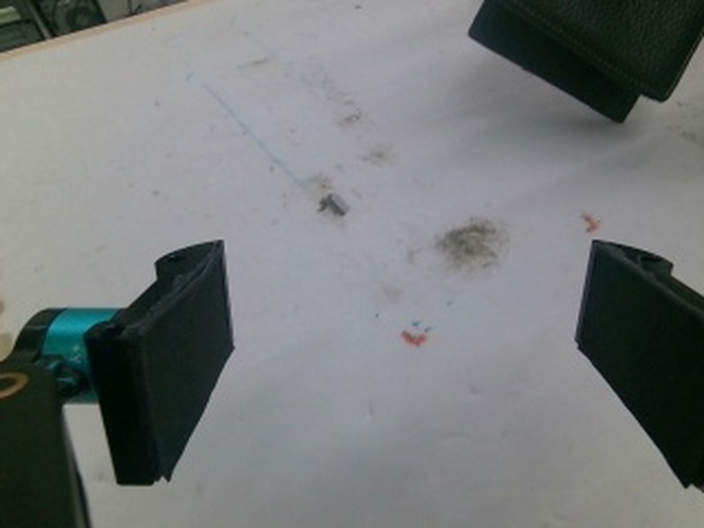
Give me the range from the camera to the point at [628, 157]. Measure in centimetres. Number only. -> 23.7
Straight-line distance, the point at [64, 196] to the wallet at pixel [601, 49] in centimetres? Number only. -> 26.9
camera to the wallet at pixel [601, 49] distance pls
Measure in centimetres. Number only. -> 20.9
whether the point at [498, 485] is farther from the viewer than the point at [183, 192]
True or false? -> False.
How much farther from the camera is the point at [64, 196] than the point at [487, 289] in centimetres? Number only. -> 5.8
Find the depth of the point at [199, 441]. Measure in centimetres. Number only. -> 15.8
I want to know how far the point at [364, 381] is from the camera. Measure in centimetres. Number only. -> 16.8
